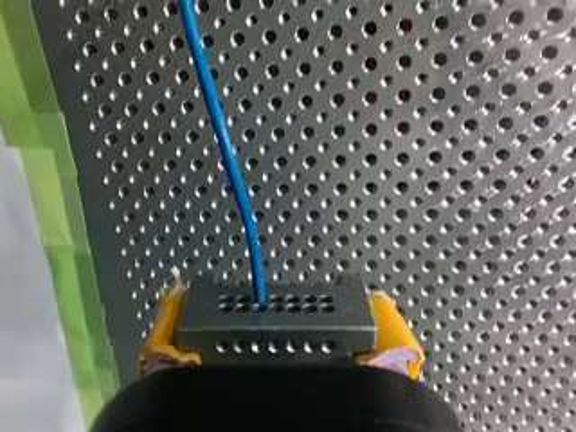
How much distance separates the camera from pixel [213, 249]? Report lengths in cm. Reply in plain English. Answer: Approximately 41.0 centimeters.
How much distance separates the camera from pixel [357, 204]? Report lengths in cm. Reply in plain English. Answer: Approximately 37.9 centimeters.
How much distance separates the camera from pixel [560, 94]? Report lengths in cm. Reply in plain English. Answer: Approximately 32.8 centimeters.
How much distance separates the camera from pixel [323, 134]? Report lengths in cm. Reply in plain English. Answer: Approximately 35.8 centimeters.
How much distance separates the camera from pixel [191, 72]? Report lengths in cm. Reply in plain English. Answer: Approximately 35.2 centimeters.
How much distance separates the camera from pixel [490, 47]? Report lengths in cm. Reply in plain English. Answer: Approximately 32.2 centimeters.
